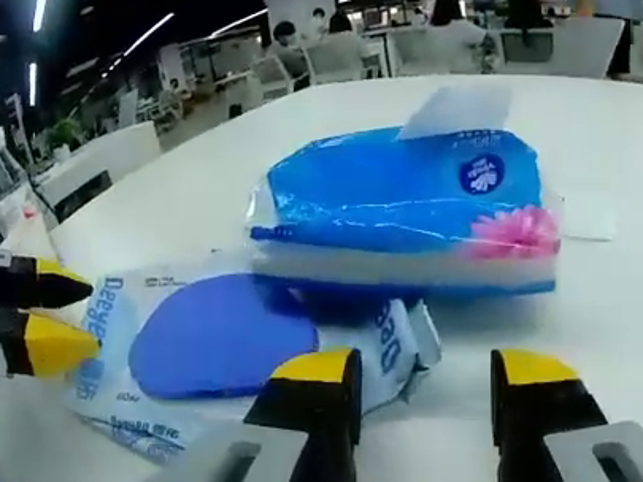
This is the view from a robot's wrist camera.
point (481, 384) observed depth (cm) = 11.4
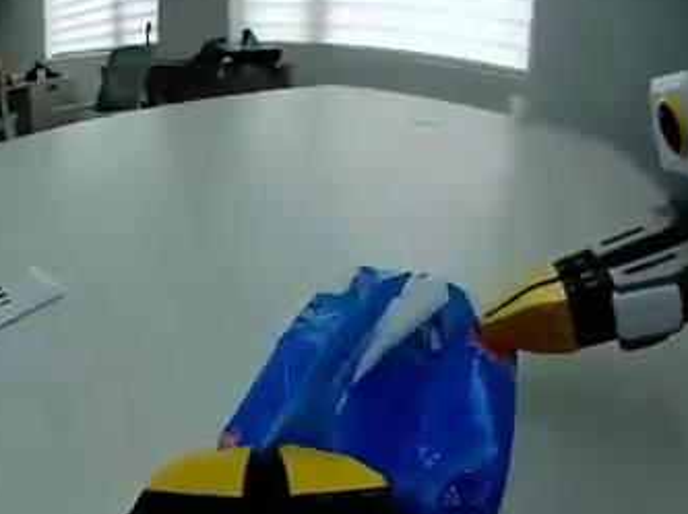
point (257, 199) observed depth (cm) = 43.1
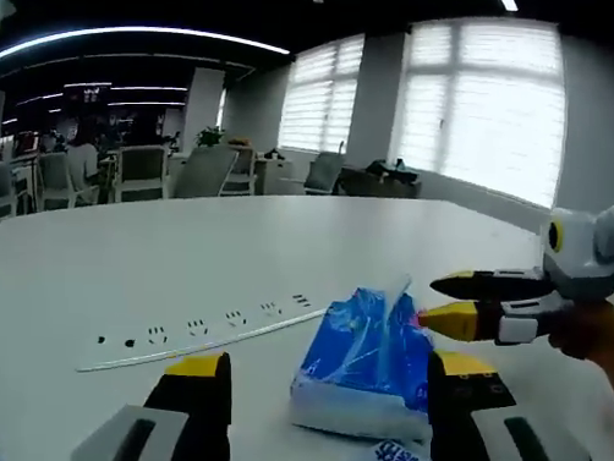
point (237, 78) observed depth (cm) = 566.9
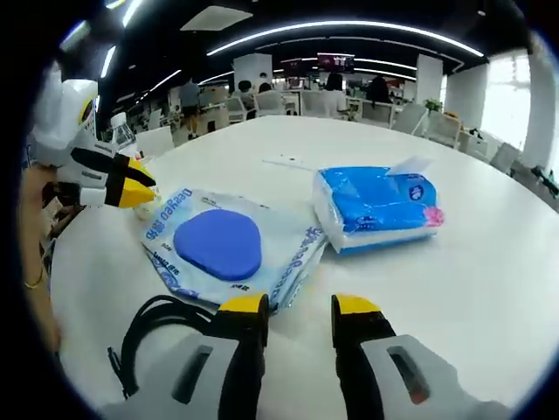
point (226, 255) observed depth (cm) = 16.3
